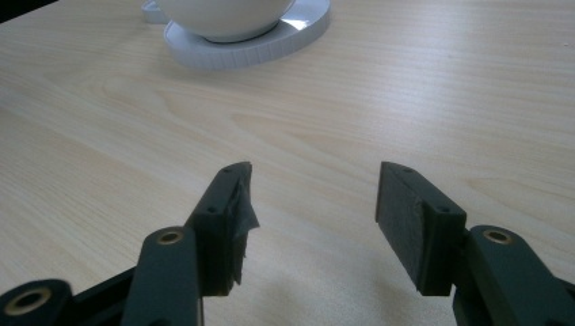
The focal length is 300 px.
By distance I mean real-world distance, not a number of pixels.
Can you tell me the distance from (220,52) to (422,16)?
0.18 meters

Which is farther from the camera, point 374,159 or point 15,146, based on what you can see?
point 15,146

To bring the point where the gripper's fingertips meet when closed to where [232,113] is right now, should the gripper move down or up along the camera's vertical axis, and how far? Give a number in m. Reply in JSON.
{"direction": "up", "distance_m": 0.042}

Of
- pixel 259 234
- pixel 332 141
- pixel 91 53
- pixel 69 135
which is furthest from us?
pixel 91 53

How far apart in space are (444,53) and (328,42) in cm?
9.4

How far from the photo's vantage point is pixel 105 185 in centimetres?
18.0

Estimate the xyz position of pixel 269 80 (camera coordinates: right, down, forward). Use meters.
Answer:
(-0.014, -0.065, 0.234)

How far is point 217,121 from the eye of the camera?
0.21 meters

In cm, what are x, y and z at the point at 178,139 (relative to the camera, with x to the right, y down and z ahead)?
(-7.4, -1.6, 20.0)

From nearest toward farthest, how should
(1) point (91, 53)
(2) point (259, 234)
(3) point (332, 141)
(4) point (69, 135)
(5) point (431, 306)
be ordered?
(5) point (431, 306)
(2) point (259, 234)
(3) point (332, 141)
(4) point (69, 135)
(1) point (91, 53)

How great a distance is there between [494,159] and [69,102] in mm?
324

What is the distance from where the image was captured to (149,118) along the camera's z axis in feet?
0.73

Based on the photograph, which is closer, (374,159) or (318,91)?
(374,159)

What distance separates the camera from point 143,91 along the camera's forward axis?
252 mm

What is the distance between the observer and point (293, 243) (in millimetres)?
135

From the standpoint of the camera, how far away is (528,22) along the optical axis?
0.23 metres

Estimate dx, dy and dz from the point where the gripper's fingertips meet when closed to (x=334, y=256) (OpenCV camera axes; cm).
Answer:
(1.2, 3.4, 1.6)

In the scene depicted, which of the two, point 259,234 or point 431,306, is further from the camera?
point 259,234

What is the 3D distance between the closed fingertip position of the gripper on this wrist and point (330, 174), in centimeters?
5.0

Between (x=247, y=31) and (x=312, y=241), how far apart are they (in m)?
0.19

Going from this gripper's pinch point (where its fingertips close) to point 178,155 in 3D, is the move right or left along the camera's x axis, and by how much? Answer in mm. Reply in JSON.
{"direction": "left", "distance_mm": 79}

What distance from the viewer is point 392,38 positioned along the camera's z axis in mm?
248

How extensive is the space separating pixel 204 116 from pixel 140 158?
0.05 meters

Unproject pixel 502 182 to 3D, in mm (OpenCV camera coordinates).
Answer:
(104, 10, 141)

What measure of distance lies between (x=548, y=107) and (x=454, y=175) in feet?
0.26

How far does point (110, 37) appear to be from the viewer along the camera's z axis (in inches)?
14.09

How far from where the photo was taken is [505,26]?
23.3cm
